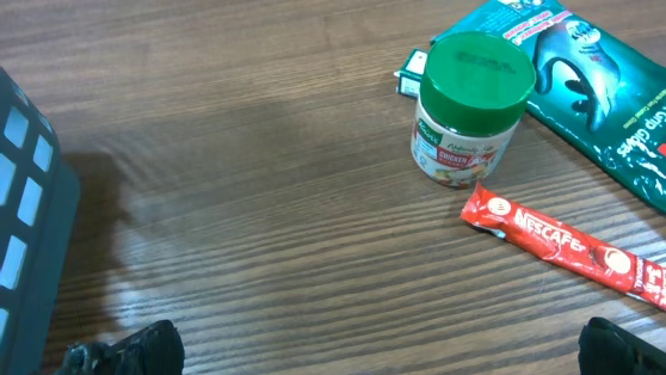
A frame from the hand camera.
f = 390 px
Operator: For the longest reach from an image edge to the small red-and-white packet at x=555, y=243, should the arm enter from the right or left edge?
1) right
2) left
Robot: 2) left
Operator: Is the right half of the image free of the lid at x=479, y=79?
1) no
2) yes
Robot: 1) no
Operator: Which image direction, right or left, takes a centred tool away from the lid at x=479, y=79?
1) right
2) left
Robot: 2) left
